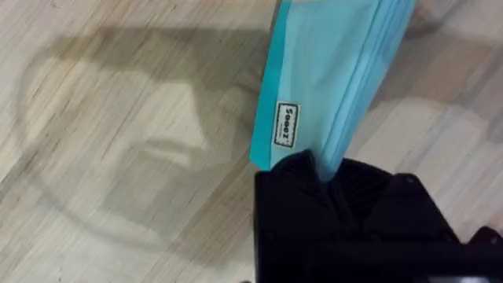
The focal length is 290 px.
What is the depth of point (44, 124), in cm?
21.5
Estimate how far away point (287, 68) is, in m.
0.203
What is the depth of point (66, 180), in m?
0.227
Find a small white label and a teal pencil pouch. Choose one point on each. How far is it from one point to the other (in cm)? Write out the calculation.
Small white label: pixel (287, 110), depth ~ 19.7 cm
Teal pencil pouch: pixel (338, 36), depth ~ 17.6 cm
Offset in the image plane ~ 5.1 cm
Depth offset = 19.7 - 17.6 = 2.1 cm
Straight-line distance = sqrt(offset in the image plane**2 + depth offset**2) = sqrt(5.1**2 + 2.1**2) = 5.5 cm
